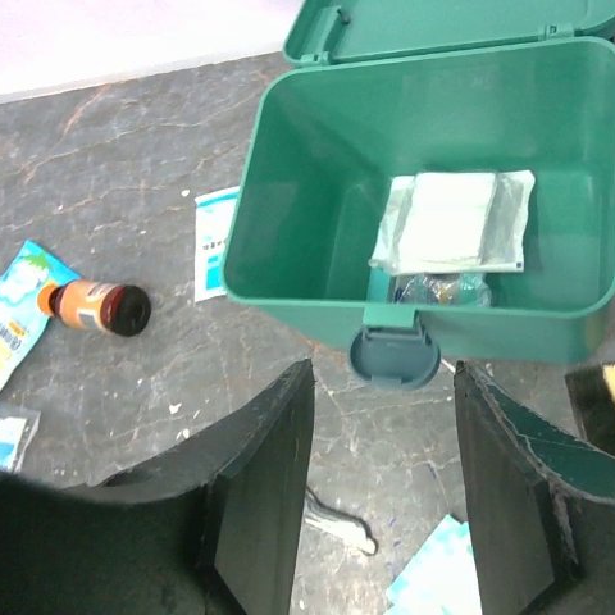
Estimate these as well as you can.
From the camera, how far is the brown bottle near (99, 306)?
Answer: 45.0 cm
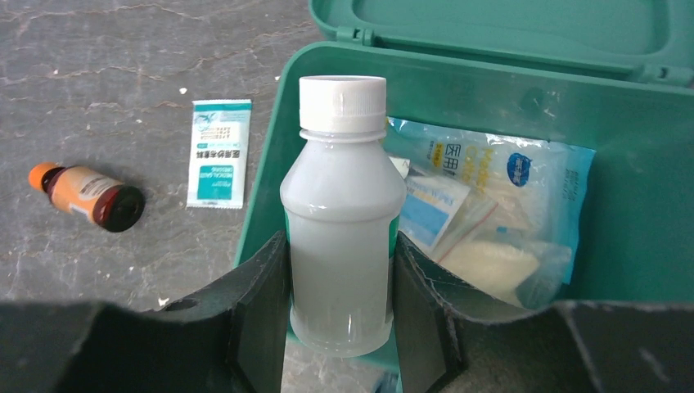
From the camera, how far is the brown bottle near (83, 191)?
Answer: 30.3 cm
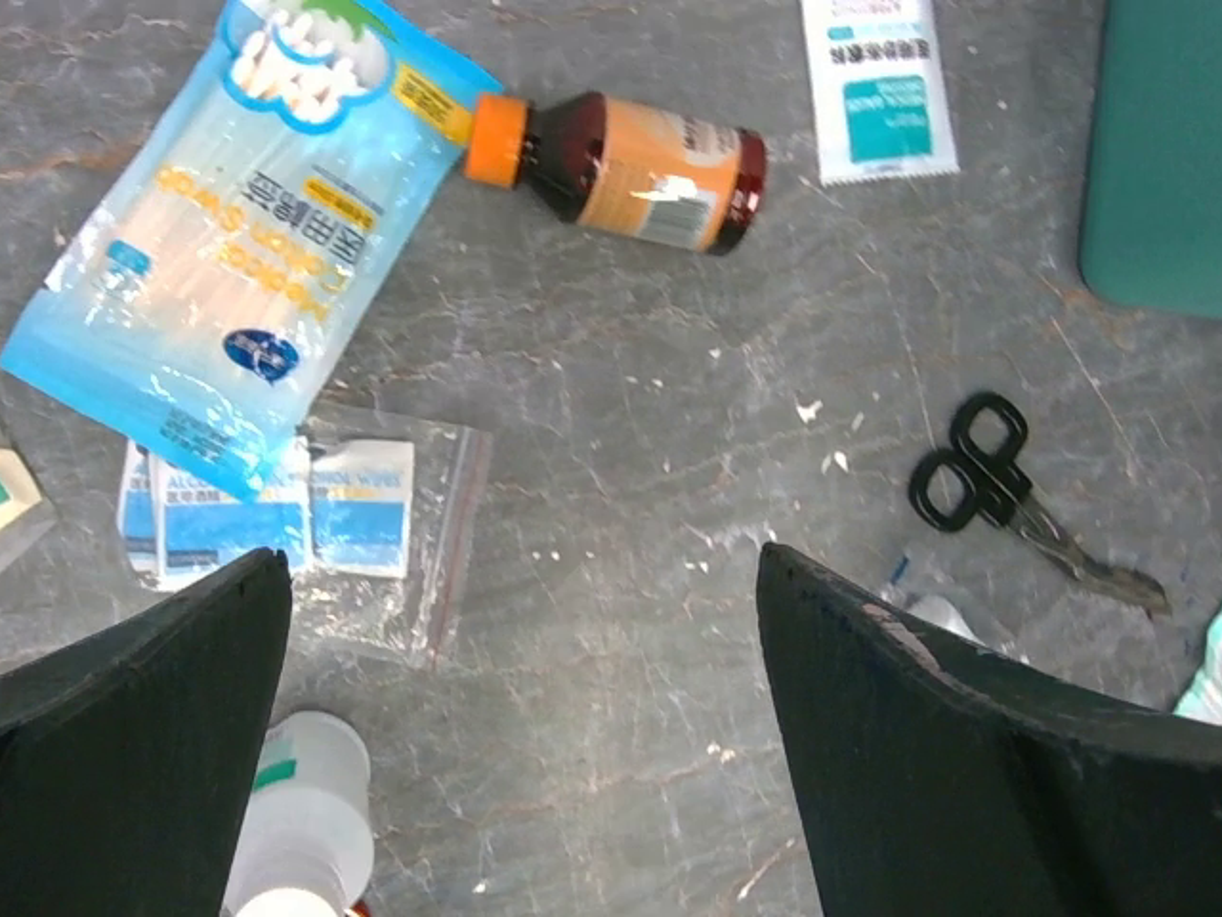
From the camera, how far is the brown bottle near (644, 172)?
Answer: 27.0 cm
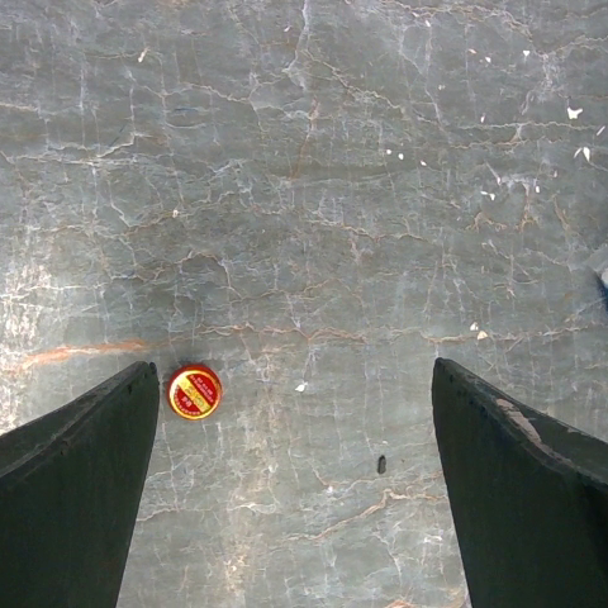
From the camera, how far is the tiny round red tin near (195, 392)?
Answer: 25.8 cm
